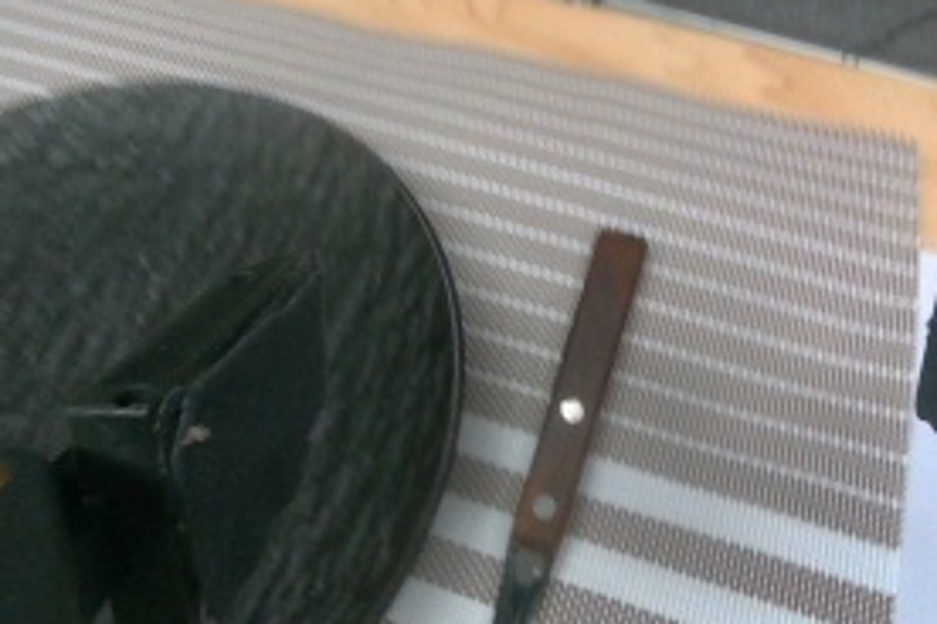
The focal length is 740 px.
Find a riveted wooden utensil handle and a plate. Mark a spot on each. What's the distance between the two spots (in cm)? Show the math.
Riveted wooden utensil handle: pixel (605, 296), depth ≈ 22.1 cm
Plate: pixel (32, 239), depth ≈ 22.5 cm
Offset in the image plane ≈ 17.6 cm
Depth offset = 22.5 - 22.1 = 0.4 cm
Total distance = √(offset in the image plane² + depth offset²) = √(17.6² + 0.4²) = 17.6 cm
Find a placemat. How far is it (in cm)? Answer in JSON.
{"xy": [731, 551], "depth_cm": 19.3}
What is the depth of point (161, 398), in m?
0.060
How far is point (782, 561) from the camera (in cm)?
19.2
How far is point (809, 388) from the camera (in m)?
0.216
